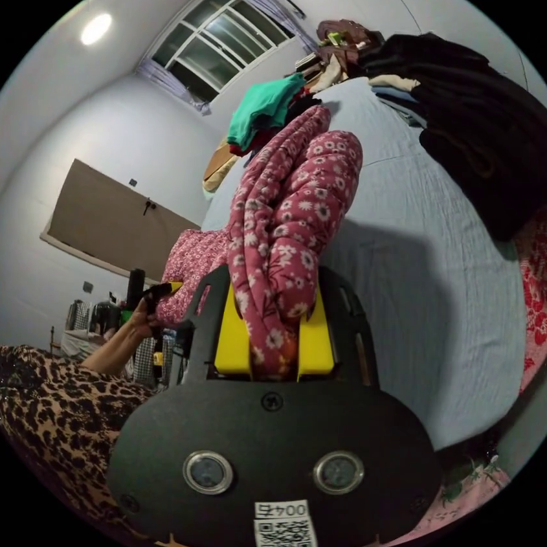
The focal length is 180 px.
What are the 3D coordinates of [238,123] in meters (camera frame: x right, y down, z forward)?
(-0.134, -0.551, 0.527)

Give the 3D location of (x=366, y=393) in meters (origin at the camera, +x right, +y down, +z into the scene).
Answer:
(0.030, 0.039, 0.046)

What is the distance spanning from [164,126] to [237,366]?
3.56 meters

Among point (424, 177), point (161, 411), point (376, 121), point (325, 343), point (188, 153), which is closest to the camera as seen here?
point (161, 411)

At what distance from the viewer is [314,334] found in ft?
0.24

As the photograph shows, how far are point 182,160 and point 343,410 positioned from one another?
317.6 cm

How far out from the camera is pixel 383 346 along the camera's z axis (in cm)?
21.6

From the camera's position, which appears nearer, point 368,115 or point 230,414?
point 230,414

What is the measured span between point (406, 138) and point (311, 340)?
0.47 metres

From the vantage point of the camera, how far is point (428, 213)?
21.7cm

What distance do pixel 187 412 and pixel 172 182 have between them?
283.2 cm

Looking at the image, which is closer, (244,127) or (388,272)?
(388,272)

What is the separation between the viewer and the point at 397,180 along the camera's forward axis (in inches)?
10.46

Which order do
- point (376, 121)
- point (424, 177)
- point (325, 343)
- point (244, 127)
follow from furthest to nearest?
1. point (244, 127)
2. point (376, 121)
3. point (424, 177)
4. point (325, 343)

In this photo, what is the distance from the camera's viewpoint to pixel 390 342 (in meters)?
0.21

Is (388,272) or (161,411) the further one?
(388,272)

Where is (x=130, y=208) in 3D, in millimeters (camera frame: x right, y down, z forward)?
(-1428, -626, 1406)

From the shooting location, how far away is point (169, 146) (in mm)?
2104

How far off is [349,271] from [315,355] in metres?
0.25

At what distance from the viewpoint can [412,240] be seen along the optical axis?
0.23 m

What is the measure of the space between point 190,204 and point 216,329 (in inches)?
106.58

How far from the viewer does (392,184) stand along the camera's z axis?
27.1cm

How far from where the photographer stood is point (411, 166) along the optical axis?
0.819 feet
